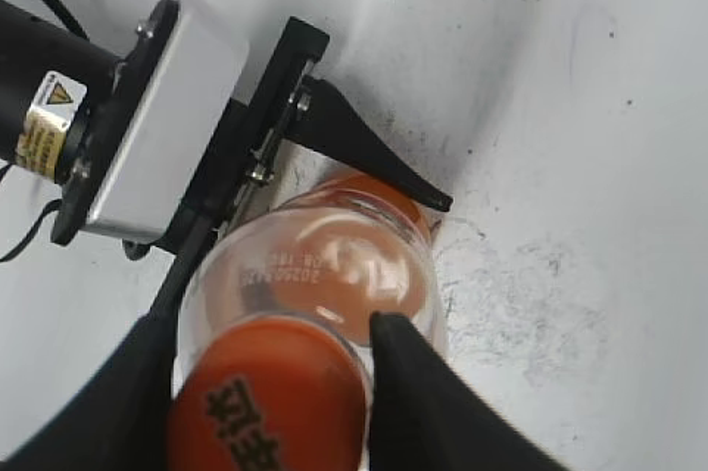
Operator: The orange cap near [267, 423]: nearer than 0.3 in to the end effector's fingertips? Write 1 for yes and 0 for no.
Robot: 0
